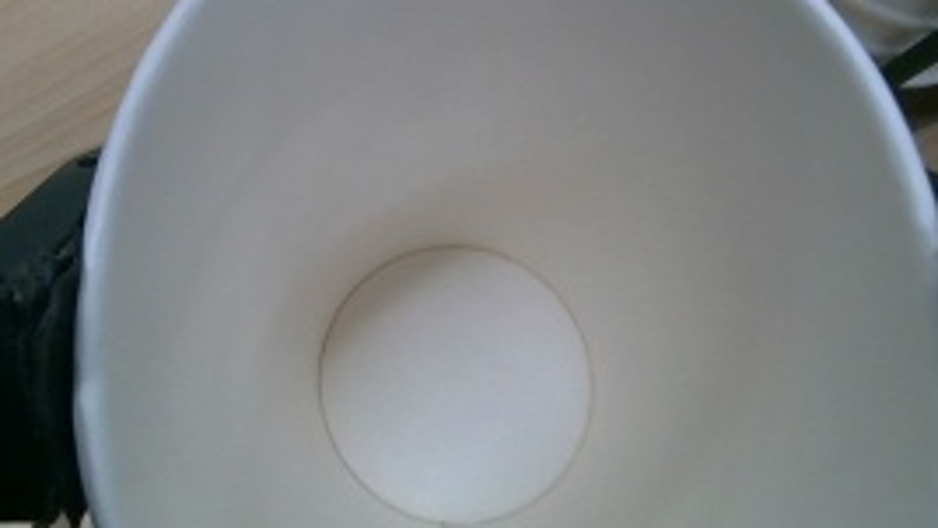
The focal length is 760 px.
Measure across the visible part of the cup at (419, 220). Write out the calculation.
True size ≈ 8.2 cm
Edges: (89, 220), (936, 220)
Apparent size = 936 - 89 = 847 px
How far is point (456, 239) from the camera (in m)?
0.158
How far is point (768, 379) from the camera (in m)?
0.089
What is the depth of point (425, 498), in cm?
14.2
